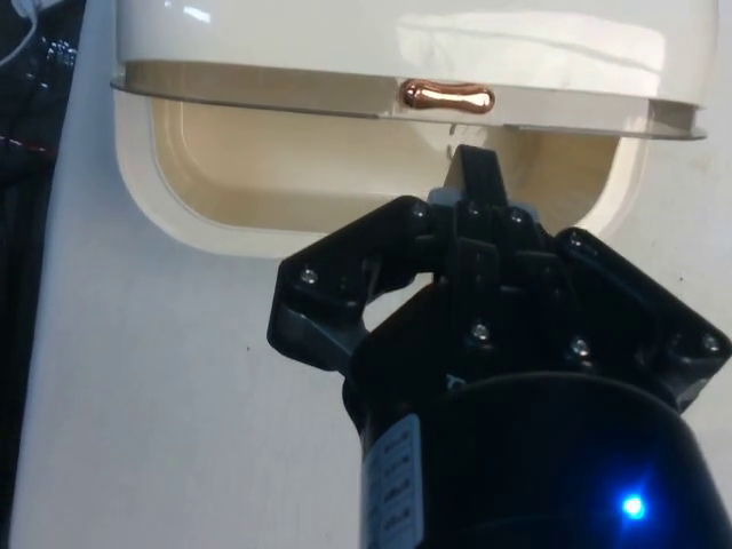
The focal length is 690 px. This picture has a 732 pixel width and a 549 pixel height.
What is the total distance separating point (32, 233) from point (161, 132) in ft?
3.158

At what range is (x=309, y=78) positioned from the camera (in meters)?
0.320

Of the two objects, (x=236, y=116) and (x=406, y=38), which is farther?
(x=236, y=116)

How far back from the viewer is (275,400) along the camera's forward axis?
2.159 feet

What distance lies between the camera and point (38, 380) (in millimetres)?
632

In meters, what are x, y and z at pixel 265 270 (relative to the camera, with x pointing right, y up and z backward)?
(-0.092, 0.015, -0.623)

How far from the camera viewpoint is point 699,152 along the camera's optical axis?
0.634 m

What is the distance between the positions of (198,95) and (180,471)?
0.447 meters

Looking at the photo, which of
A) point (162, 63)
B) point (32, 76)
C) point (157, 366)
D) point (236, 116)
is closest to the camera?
point (162, 63)

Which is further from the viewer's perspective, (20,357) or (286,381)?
(20,357)

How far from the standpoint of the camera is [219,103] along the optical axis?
32.5 centimetres

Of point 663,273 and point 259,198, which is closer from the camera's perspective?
point 259,198

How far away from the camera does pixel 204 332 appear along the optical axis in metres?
0.633

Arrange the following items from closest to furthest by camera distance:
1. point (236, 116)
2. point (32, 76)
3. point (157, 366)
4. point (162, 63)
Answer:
1. point (162, 63)
2. point (236, 116)
3. point (157, 366)
4. point (32, 76)

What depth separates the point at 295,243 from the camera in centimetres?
47.1

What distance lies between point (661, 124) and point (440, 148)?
26.7 cm

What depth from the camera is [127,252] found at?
608mm

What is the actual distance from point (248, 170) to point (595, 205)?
0.924 feet

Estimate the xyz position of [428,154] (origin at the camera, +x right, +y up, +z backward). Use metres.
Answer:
(0.052, 0.114, -0.601)

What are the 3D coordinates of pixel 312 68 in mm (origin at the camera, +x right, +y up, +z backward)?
(-25, 98, -313)

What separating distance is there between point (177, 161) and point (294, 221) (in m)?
0.101

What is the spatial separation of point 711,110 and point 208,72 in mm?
491

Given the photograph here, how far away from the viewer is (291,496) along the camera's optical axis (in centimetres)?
68.7
